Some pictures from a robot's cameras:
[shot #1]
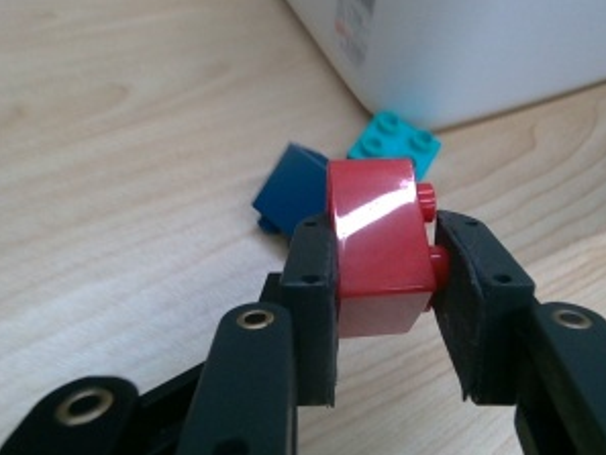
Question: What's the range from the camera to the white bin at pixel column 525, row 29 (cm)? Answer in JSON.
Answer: {"estimate_cm": 16.5}

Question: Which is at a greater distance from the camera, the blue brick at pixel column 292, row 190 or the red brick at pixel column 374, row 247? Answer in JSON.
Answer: {"estimate": "blue brick"}

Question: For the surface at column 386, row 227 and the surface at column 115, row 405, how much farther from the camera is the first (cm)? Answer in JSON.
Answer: {"estimate_cm": 3.9}

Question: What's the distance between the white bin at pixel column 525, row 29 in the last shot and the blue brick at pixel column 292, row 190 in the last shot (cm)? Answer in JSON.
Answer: {"estimate_cm": 11.1}

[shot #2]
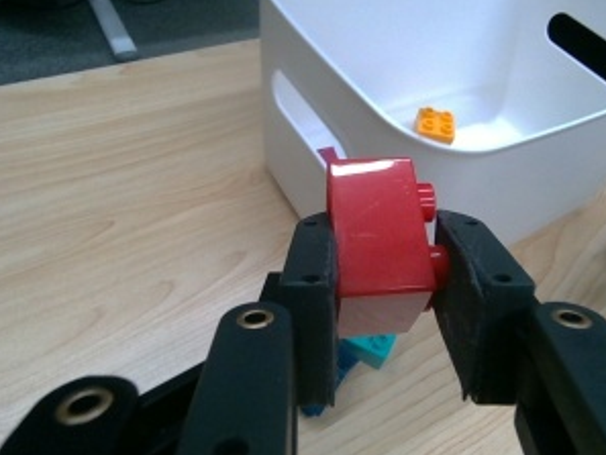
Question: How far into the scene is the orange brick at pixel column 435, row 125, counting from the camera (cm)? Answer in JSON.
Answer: {"estimate_cm": 37.1}

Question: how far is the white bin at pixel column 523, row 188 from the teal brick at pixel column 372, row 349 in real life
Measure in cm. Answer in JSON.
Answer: {"estimate_cm": 12.3}

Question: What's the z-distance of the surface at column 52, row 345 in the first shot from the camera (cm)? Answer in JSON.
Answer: {"estimate_cm": 15.2}

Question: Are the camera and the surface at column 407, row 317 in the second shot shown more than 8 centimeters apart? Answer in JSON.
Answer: {"estimate": true}

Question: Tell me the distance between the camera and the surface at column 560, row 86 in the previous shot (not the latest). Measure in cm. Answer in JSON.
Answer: {"estimate_cm": 22.0}

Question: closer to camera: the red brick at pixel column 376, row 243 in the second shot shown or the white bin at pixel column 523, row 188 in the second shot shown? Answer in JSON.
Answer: {"estimate": "red brick"}

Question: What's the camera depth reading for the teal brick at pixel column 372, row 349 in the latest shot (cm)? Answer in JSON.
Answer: {"estimate_cm": 25.3}

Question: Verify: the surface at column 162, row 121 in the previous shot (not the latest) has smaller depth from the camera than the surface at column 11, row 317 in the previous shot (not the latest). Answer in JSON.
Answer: {"estimate": false}

